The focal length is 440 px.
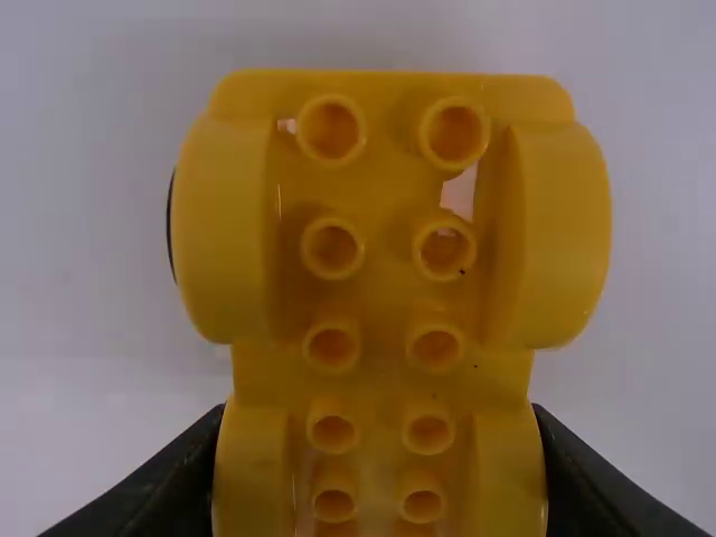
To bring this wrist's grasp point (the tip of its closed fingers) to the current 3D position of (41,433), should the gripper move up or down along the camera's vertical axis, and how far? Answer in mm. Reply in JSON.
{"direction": "down", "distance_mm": 21}

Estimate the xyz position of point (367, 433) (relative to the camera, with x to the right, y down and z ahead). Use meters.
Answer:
(0.000, 0.030, 0.081)

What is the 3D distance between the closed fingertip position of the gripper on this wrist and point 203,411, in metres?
0.07

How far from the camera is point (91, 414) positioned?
0.14 m

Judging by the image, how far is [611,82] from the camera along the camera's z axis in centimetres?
9.6

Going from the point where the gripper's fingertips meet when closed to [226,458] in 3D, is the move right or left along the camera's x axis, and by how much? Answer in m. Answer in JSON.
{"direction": "left", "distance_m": 0.024}

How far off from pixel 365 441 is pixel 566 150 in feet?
0.20

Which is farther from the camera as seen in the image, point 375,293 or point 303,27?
point 303,27

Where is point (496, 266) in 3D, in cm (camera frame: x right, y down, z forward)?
(2.0, -0.1, 6.8)

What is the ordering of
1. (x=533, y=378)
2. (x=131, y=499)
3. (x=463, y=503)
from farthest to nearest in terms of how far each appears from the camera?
1. (x=533, y=378)
2. (x=463, y=503)
3. (x=131, y=499)

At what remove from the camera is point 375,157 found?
6.5 cm

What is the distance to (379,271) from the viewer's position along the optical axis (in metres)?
0.07

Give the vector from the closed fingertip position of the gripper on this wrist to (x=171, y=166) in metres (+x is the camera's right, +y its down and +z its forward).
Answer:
(-0.049, -0.061, 0.012)

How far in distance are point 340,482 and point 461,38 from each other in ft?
0.31

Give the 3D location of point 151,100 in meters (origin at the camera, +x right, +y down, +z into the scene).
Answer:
(-0.050, -0.040, 0.100)

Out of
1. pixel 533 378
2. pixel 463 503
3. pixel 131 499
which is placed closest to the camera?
pixel 131 499

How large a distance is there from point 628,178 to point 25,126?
145 mm

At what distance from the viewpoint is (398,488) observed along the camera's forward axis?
0.08 metres

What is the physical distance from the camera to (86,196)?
0.363ft

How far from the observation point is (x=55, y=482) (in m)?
0.16

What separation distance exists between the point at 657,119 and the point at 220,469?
4.57 inches

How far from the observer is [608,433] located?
0.462 ft

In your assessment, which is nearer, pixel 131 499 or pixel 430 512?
pixel 131 499

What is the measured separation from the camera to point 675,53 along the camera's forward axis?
0.304 ft

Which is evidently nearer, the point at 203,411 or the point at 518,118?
the point at 518,118

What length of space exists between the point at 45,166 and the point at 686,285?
0.17 meters

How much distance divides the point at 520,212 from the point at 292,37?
0.07 meters
